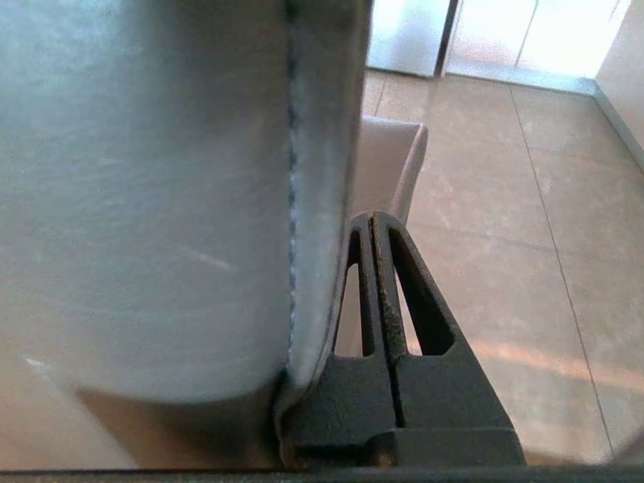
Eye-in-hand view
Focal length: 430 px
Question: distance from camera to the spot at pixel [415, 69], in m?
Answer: The spot at pixel [415, 69] sits 2.045 m from the camera.

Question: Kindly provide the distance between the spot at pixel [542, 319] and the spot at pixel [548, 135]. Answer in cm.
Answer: The Euclidean distance from the spot at pixel [542, 319] to the spot at pixel [548, 135] measures 99.9 cm.

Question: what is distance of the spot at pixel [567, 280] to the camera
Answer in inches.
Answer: The spot at pixel [567, 280] sits 45.1 in from the camera.

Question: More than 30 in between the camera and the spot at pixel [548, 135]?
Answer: Yes

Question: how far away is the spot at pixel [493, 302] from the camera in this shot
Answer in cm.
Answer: The spot at pixel [493, 302] has a depth from the camera of 106.9 cm.

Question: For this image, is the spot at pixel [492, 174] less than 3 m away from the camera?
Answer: Yes

